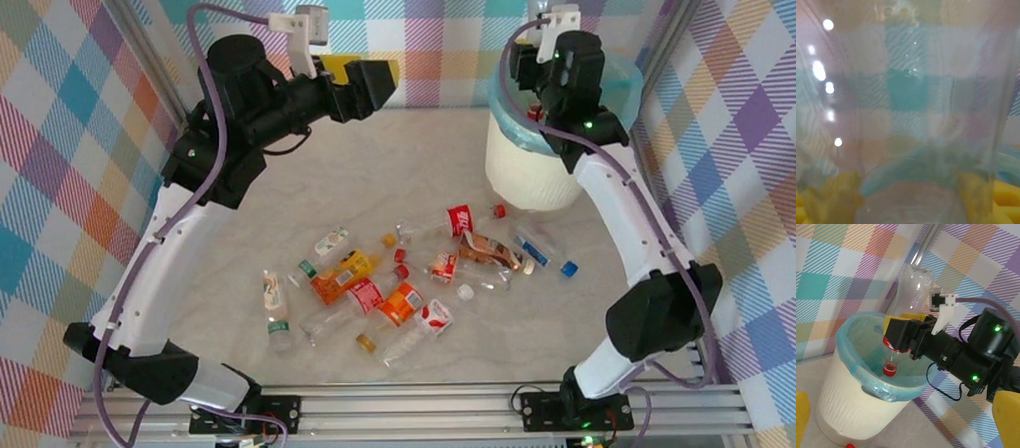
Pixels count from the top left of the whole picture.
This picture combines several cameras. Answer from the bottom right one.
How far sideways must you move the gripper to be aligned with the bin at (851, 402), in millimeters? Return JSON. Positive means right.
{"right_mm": -110}
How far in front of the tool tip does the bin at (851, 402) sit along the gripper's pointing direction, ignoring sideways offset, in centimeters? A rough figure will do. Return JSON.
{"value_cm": 27}
